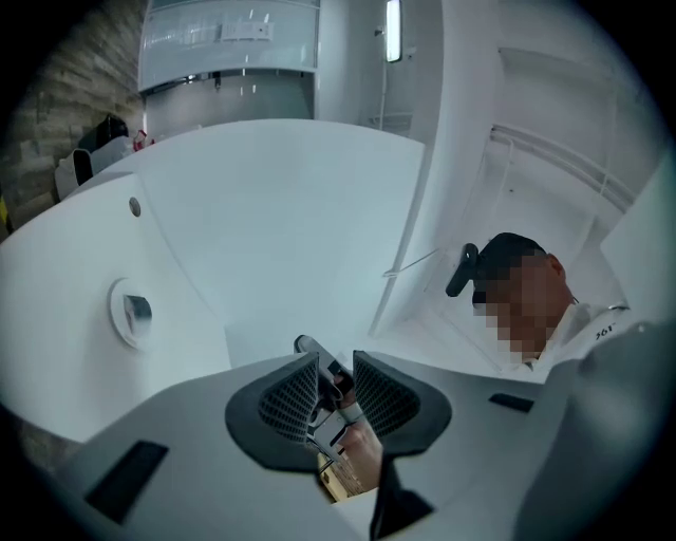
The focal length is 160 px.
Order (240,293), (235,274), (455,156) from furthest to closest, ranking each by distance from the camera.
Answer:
(455,156) → (240,293) → (235,274)

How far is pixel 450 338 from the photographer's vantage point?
227.8cm

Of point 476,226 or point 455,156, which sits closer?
point 455,156

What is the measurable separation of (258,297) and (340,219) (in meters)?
0.635

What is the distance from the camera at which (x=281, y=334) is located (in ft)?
3.785

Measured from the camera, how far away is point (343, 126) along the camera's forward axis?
1.813ft

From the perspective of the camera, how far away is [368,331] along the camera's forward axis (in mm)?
2279

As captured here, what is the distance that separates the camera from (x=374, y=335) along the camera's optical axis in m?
2.351

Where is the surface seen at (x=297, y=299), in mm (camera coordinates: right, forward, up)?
(-275, 1023, -190)

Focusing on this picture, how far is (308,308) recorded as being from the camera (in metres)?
1.148

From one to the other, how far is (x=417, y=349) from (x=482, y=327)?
1.095m

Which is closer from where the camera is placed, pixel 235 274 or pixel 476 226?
pixel 235 274

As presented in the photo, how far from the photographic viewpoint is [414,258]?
1.540 metres

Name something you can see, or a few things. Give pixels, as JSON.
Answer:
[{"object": "plate", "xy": [116, 322]}]

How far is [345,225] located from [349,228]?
36 mm

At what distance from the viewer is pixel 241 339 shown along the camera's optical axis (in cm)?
94.5

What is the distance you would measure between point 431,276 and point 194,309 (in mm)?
2658

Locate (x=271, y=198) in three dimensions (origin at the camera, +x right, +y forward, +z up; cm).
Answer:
(-27.4, 59.1, 29.8)
